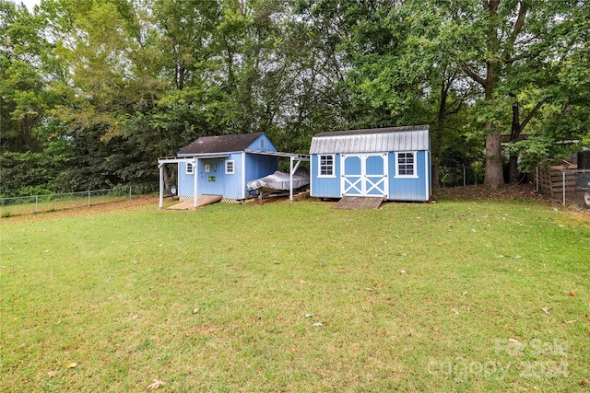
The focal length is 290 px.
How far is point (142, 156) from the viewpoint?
22.2 meters

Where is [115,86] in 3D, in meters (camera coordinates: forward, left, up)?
(17.53, 10.66, 6.52)

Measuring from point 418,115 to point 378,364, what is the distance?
14735 millimetres

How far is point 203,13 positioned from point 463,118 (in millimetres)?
18384

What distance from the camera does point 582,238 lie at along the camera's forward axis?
19.7 ft

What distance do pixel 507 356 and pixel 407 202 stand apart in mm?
9781

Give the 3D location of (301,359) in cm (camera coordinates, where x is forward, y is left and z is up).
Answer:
(269, -6, -149)

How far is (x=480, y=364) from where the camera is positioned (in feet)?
8.39

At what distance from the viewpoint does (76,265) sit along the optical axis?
539cm

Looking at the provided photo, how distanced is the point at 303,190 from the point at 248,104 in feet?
22.8

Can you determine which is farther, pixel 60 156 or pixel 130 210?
pixel 60 156

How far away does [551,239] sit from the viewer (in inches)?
238

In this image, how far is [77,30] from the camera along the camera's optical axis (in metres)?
19.4

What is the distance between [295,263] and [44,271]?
436 centimetres

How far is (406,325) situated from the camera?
10.4 feet

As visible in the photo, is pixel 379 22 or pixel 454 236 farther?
pixel 379 22

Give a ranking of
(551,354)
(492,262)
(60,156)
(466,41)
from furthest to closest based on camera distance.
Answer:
(60,156) > (466,41) > (492,262) > (551,354)

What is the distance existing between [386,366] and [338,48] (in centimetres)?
1619

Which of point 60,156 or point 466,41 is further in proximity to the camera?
point 60,156

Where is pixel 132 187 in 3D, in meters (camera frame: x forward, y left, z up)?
(19.42, 10.72, 0.61)

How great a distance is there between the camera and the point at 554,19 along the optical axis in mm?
10344

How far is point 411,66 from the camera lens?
11773 mm

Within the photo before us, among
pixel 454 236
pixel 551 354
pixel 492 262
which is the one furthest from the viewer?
pixel 454 236
